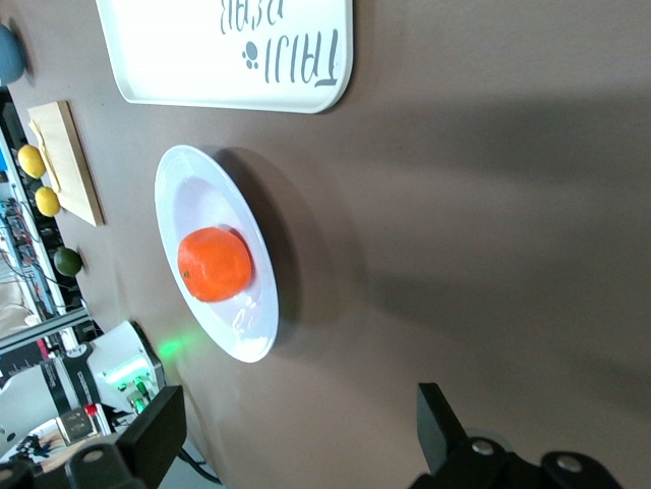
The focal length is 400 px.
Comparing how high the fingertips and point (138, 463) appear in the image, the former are higher.
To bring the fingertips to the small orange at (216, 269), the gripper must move 8.8 centimetres to the left, 1.6 centimetres up and 19.4 centimetres forward.
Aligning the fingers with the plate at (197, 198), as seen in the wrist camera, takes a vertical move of 8.0 centimetres up.
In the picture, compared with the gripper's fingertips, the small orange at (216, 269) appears higher.
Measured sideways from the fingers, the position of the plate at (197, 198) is 12.0 centimetres to the left.
